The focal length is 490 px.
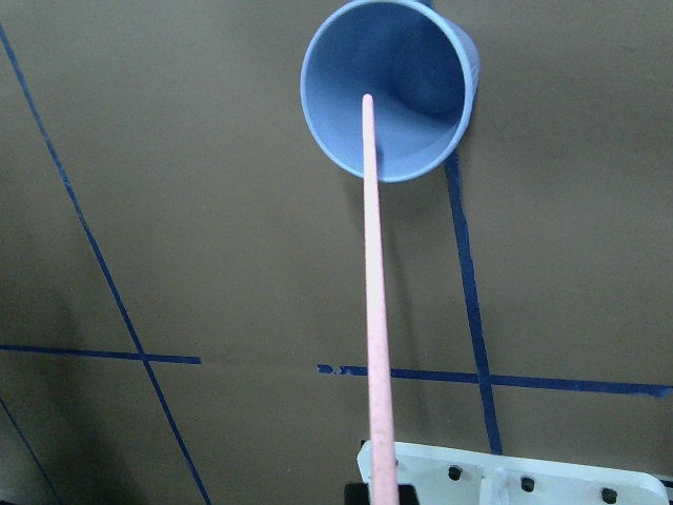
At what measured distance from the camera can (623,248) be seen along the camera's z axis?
308 mm

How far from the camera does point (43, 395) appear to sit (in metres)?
0.728

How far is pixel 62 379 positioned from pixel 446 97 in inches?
25.69

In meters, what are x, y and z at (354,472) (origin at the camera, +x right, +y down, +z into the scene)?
(0.018, 0.231, 0.507)

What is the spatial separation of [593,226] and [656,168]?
0.048 metres

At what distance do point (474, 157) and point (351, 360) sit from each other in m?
0.217

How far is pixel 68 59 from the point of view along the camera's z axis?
0.435 m

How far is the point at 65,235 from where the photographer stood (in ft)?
1.780

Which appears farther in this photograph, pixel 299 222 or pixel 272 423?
pixel 272 423

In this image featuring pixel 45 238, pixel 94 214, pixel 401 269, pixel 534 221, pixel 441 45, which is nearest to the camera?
pixel 441 45

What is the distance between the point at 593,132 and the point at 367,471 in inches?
14.25

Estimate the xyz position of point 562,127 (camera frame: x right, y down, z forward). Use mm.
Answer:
(136, -75, 294)

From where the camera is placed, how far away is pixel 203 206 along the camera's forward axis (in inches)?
17.35

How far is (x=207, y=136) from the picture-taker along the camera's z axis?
0.406 meters

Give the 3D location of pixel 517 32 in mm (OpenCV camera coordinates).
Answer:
(105, -127, 283)

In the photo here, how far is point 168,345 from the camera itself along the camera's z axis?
21.59 inches

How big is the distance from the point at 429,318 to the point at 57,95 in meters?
0.400

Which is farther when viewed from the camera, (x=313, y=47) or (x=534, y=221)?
(x=534, y=221)

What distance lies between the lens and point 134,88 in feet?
1.369

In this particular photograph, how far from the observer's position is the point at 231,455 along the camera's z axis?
1.925 ft

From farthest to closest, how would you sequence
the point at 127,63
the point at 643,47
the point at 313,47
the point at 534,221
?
the point at 127,63, the point at 534,221, the point at 643,47, the point at 313,47

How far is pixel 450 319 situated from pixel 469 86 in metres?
0.216

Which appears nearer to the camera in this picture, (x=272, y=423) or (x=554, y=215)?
(x=554, y=215)
